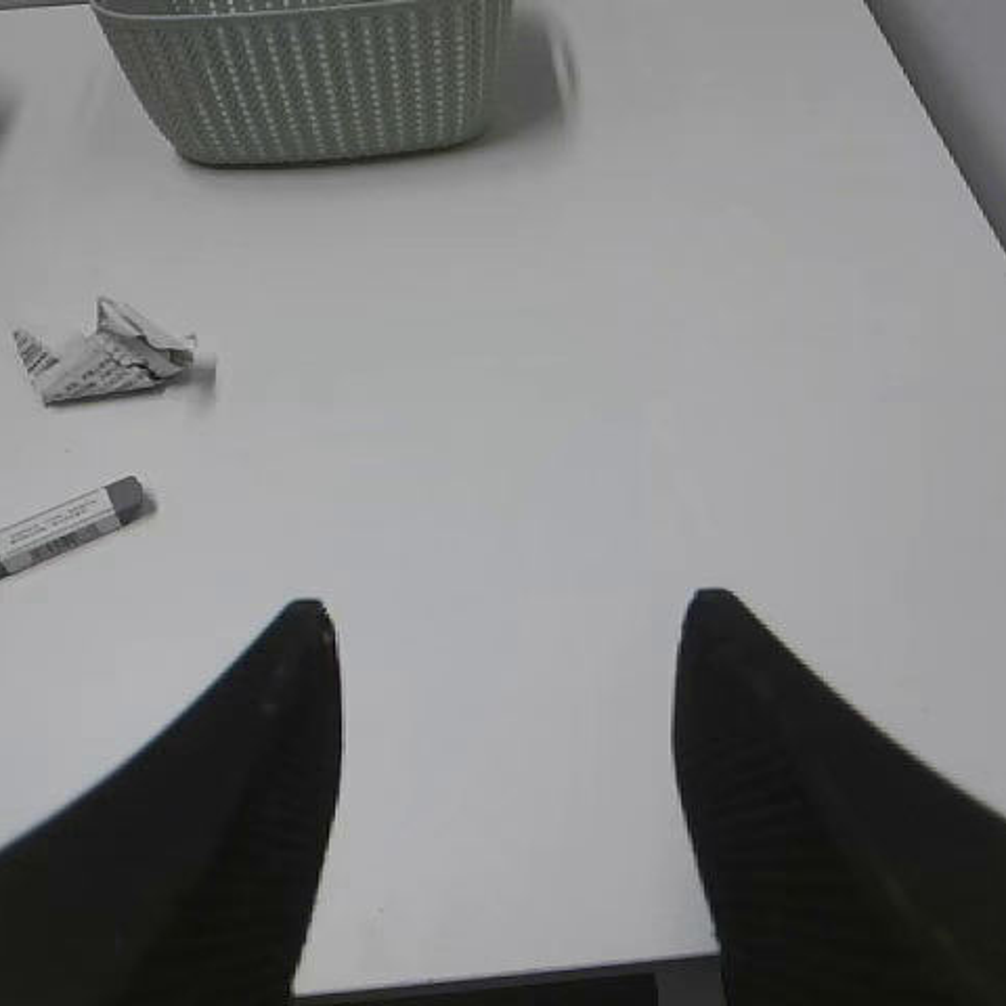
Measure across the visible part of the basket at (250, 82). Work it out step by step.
True size: about 17.5 cm
Edges: (130, 82), (495, 82)
Apparent size = 495 - 130 = 365 px
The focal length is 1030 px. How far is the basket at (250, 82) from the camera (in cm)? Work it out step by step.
Depth = focal length * true size / apparent size = 1030 * 17.5 / 365 = 49.4 cm
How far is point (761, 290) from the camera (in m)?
0.472
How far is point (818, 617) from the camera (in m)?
0.371
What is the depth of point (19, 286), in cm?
48.3
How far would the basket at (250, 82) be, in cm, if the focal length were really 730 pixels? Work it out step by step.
Depth = focal length * true size / apparent size = 730 * 17.5 / 365 = 35.0 cm
